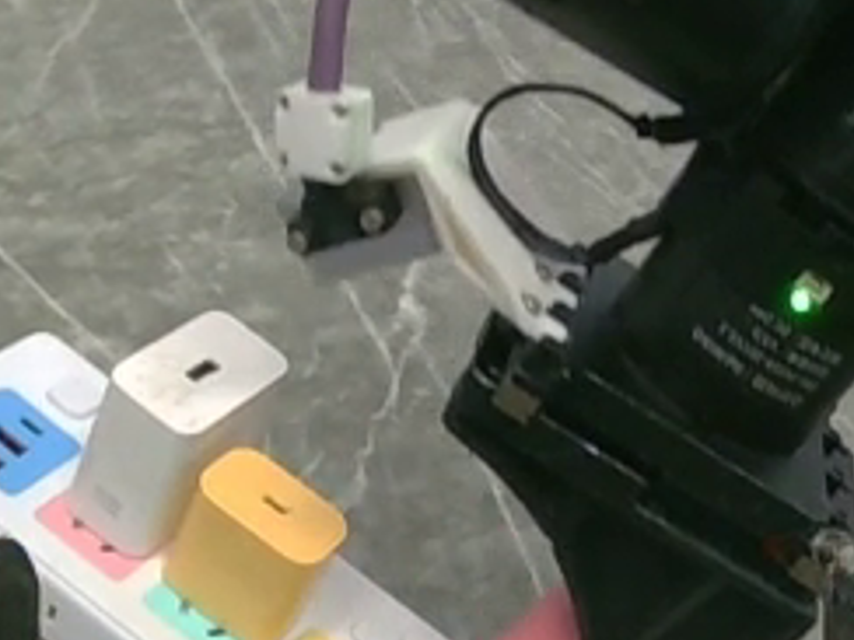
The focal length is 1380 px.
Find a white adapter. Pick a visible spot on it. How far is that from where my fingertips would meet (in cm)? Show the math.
Where the fingertips would meet: pixel (423, 591), depth ≈ 14.9 cm
White adapter: pixel (183, 400), depth ≈ 39.9 cm
Forward = object depth − fingertip depth = 39.9 − 14.9 = 25.0 cm
Right of the fingertips ≈ -8.0 cm
Down from the fingertips ≈ -2.6 cm
Straight-line distance = √(forward² + right² + down²) = √(25.0² + (-8.0)² + (-2.6)²) = 26.4 cm
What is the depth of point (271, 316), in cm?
56.9
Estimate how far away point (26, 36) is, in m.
0.638
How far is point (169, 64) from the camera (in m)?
0.673
